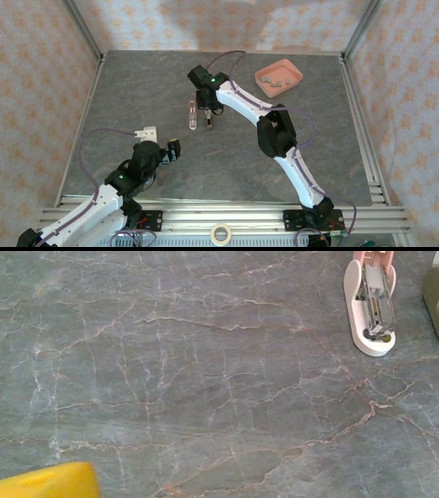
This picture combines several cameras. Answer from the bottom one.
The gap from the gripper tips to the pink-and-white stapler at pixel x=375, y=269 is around 19 cm.
